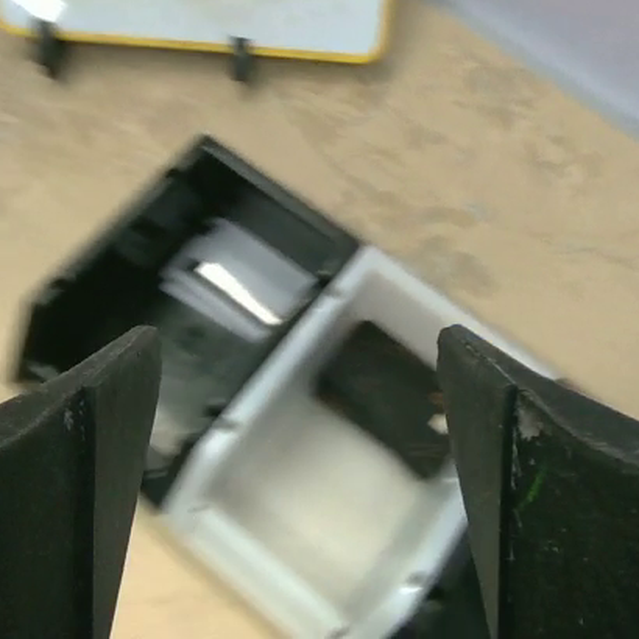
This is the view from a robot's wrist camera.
Which direction, right or left, do you sweep the dark card located at (387, 393) to get it closer to the gripper, as the camera sees it? left
Does moving the silvery card located at (239, 289) a short way to the right in the image take it farther from the dark card located at (387, 393)? no
After turning the picture upside down, would the dark card located at (387, 393) end up nearer the bottom edge than the silvery card located at (239, 289)? no
